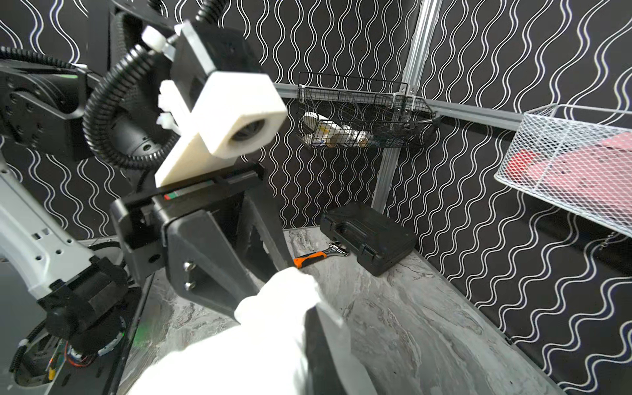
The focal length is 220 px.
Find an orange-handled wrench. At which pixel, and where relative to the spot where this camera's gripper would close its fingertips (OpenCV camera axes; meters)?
(310, 257), offset (0.008, 0.112, 0.505)

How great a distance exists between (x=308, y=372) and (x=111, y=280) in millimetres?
401

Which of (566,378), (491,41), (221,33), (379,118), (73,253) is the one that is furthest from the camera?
(379,118)

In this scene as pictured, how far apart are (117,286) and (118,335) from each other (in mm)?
103

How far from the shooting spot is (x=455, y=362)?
41.5 centimetres

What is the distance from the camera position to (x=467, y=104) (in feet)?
1.828

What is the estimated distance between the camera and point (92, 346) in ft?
1.109

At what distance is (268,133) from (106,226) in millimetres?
713

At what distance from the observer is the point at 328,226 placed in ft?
2.289

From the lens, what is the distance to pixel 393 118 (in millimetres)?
720

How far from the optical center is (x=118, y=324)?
1.215 feet

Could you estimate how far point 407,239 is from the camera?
2.099 feet

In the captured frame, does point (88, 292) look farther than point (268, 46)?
No

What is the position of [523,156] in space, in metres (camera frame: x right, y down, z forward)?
(0.342, -0.055, 0.347)

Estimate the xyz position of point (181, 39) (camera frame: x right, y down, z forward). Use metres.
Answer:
(-0.051, -0.058, 0.090)

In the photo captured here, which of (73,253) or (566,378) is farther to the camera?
(566,378)

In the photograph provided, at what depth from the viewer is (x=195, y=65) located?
0.087 meters

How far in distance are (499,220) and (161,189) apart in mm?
649
